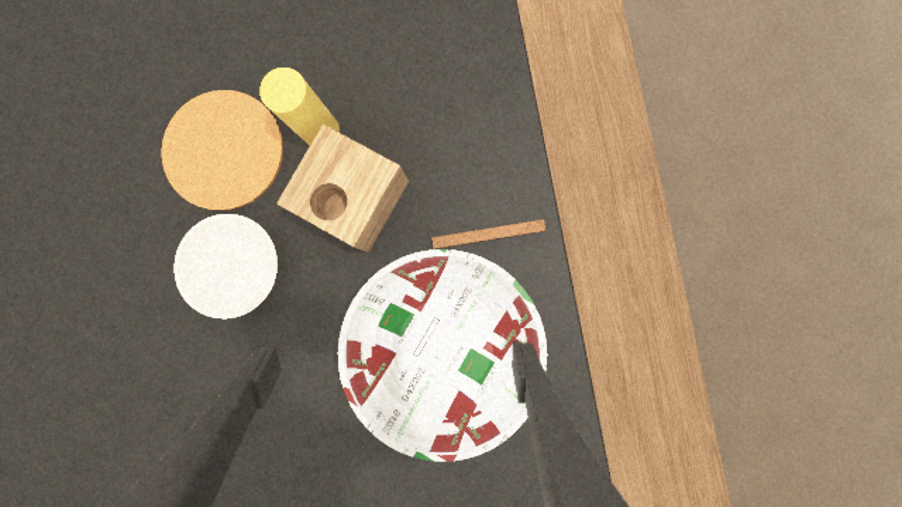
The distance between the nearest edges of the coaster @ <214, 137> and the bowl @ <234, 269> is 1.3cm.
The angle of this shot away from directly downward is 5°.
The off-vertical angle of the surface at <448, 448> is 12°.
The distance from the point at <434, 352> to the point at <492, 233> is 10.9cm.
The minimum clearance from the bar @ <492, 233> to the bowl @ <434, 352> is 2.3cm.
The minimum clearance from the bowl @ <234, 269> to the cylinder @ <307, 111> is 7.8cm.
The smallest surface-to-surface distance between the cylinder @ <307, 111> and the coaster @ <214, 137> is 1.8cm.
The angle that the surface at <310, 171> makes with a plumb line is 90°.
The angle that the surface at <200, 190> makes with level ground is 0°.
